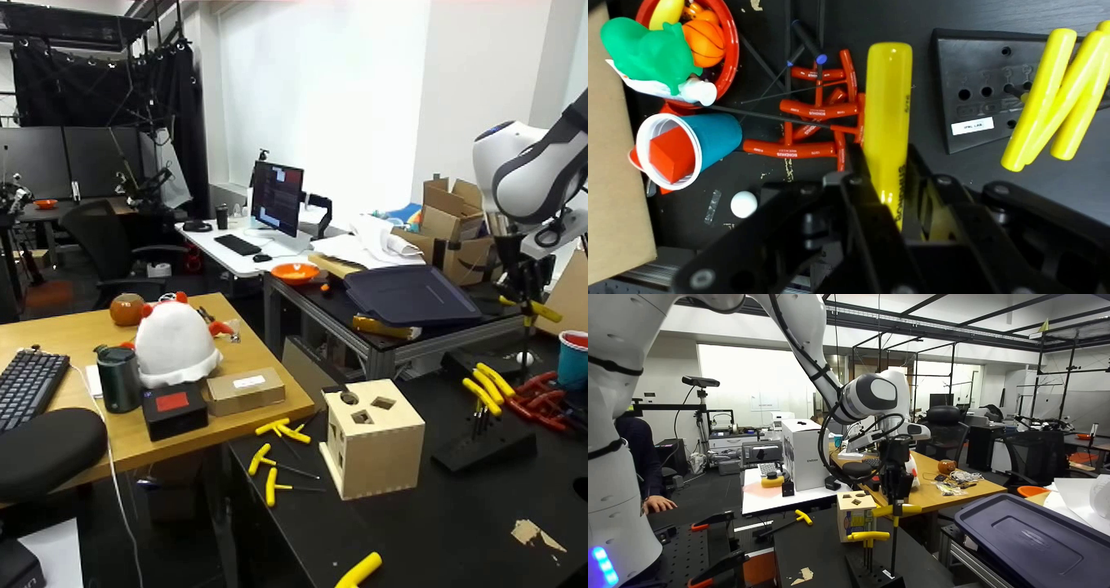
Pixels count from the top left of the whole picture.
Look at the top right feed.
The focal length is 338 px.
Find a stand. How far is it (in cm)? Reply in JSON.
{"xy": [953, 109], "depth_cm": 36.3}
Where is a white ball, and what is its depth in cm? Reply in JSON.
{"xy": [744, 205], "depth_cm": 50.8}
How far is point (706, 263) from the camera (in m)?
0.086
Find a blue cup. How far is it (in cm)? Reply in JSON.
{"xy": [716, 137], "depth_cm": 45.5}
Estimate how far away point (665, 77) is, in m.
0.390
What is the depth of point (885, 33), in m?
0.418
